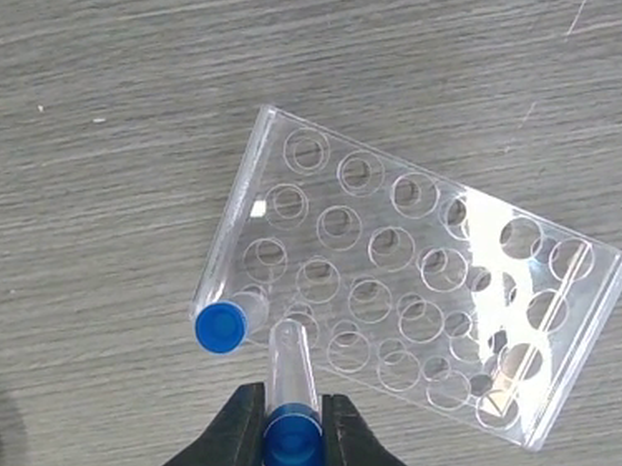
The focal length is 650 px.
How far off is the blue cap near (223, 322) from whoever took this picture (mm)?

roughly 168 mm

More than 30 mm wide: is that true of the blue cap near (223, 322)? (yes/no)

no

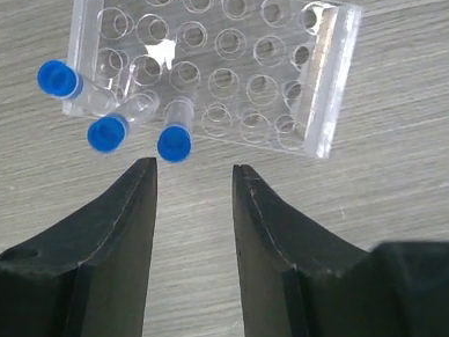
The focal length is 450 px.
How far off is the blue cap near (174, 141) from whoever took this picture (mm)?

roughly 169 mm

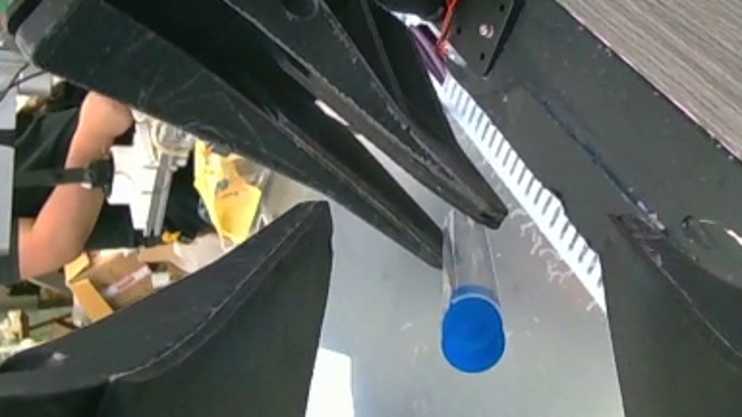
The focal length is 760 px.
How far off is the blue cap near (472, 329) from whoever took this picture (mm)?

roughly 147 mm

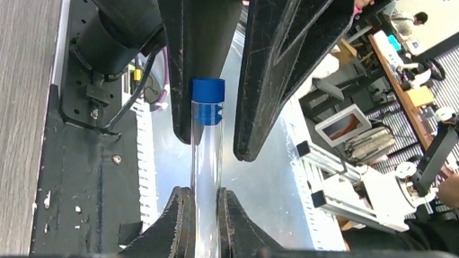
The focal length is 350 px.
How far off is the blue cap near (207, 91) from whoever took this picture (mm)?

roughly 131 mm

